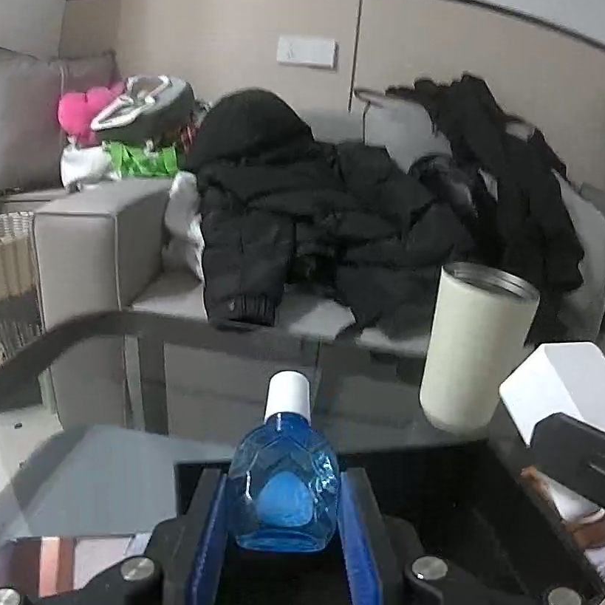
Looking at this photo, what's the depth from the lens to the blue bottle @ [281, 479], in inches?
4.5 inches
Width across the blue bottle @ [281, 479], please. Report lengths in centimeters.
2.9 centimeters
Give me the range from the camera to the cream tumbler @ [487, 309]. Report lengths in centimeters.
30.3 centimeters
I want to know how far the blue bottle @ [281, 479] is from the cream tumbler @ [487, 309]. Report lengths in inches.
9.8 inches
